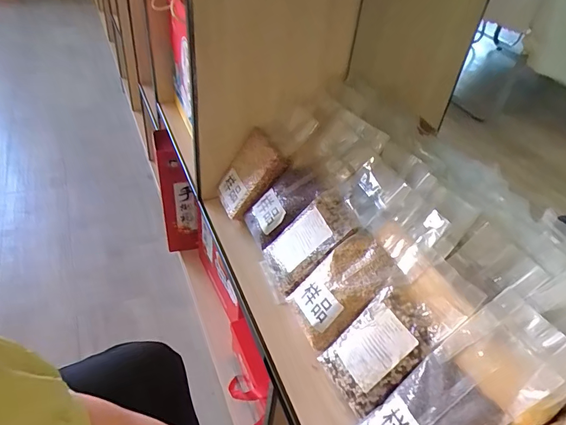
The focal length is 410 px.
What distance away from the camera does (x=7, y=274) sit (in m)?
1.297

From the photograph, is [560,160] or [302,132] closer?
[302,132]

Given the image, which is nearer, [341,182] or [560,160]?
[341,182]

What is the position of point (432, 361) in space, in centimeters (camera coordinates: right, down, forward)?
(16.0, 16.0, 43.4)

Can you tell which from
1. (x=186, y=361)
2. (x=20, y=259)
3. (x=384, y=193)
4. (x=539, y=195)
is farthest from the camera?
(x=539, y=195)

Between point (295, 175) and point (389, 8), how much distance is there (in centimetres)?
32.9

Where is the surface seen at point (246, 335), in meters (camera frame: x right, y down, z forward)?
(-0.079, 0.264, 0.875)

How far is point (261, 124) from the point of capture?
2.444 ft

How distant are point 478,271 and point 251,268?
391 millimetres

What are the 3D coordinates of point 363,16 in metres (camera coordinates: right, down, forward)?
(0.135, -0.330, 0.683)

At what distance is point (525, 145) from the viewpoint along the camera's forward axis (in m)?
1.930

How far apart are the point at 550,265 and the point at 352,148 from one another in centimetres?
32.5

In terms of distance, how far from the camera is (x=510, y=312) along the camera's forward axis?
0.421 m

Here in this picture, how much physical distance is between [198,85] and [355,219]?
33.4 cm

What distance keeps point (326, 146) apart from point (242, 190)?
169 millimetres

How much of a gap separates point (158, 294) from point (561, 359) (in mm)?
1151

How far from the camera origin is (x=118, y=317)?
49.71 inches

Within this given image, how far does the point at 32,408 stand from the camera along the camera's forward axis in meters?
0.229

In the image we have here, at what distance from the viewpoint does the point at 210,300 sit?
4.133 ft

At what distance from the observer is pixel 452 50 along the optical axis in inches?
31.57

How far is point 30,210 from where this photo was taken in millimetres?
1455

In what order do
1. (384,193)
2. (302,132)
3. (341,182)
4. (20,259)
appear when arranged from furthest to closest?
(20,259) → (302,132) → (341,182) → (384,193)
